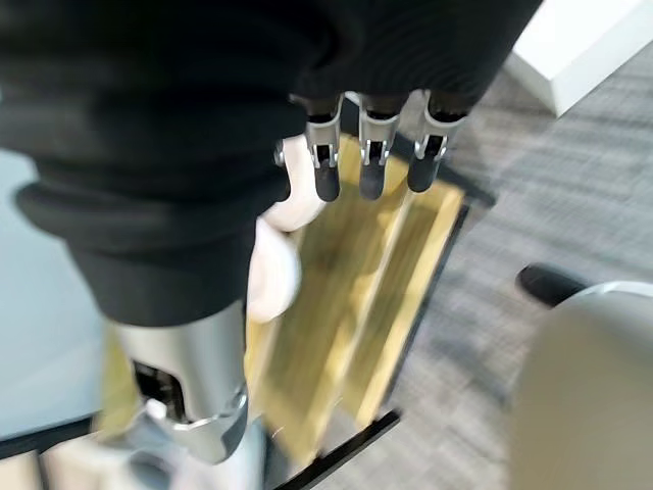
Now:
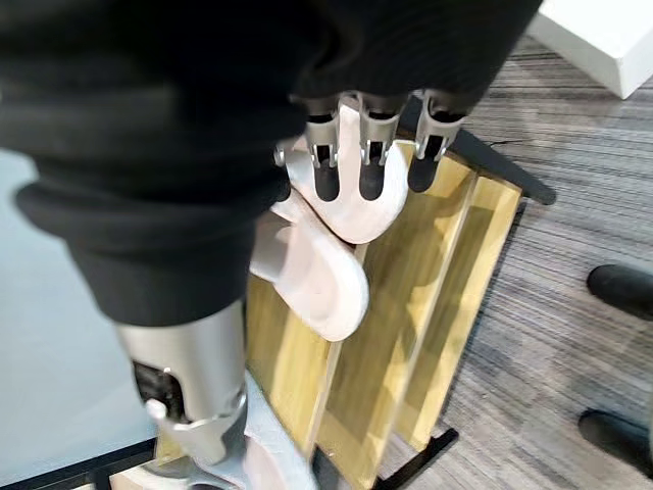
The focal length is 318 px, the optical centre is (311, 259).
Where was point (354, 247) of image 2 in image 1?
[288, 235]
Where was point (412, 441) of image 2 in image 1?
[358, 418]
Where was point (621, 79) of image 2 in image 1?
[555, 97]
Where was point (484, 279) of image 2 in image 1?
[427, 272]
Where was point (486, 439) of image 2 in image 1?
[428, 417]
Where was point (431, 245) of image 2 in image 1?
[373, 238]
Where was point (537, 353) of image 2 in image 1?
[474, 341]
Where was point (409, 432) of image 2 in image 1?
[355, 409]
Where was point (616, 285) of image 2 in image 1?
[540, 282]
